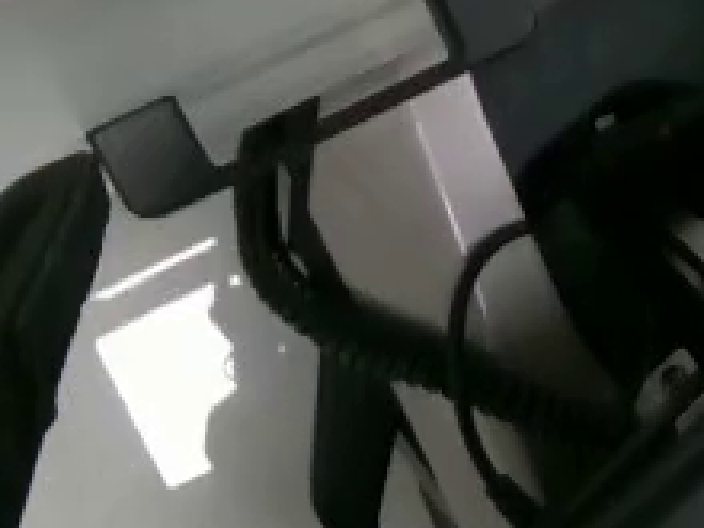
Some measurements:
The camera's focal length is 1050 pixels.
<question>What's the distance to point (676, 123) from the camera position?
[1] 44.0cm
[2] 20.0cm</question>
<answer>[1] 44.0cm</answer>
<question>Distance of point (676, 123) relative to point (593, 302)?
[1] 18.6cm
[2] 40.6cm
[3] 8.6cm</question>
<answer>[3] 8.6cm</answer>
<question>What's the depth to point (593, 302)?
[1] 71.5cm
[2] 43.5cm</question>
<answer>[2] 43.5cm</answer>
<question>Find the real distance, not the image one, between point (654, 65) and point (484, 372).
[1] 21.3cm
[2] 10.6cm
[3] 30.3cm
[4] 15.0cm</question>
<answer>[4] 15.0cm</answer>
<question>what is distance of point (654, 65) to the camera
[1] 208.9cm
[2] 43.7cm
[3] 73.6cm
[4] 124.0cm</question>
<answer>[2] 43.7cm</answer>
